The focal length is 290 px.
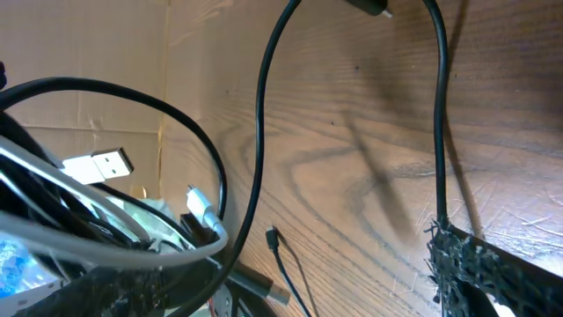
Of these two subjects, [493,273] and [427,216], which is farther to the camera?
[427,216]

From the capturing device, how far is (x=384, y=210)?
0.198m

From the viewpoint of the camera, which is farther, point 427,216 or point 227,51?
point 227,51

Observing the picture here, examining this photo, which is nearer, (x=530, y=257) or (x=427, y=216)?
(x=530, y=257)

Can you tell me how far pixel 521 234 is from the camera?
133 millimetres

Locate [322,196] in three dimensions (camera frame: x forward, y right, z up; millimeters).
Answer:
(253, 39, -35)

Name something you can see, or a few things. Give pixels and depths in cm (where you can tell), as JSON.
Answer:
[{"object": "white plug", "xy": [201, 209]}, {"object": "USB plug", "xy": [112, 163]}, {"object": "small black plug", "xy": [272, 237], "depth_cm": 31.6}]

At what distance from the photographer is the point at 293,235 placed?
290 mm

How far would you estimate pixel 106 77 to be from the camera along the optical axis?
0.790 m

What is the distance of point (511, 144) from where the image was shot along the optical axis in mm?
136

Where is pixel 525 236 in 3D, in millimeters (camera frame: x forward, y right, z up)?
(131, 114, -37)

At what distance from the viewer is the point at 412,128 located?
180mm

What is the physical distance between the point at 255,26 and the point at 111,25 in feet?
2.037

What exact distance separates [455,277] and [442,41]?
0.139 metres

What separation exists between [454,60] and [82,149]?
35.84 inches

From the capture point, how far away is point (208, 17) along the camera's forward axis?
52.2 centimetres

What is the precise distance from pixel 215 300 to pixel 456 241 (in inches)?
14.38

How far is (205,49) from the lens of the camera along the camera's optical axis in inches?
21.28
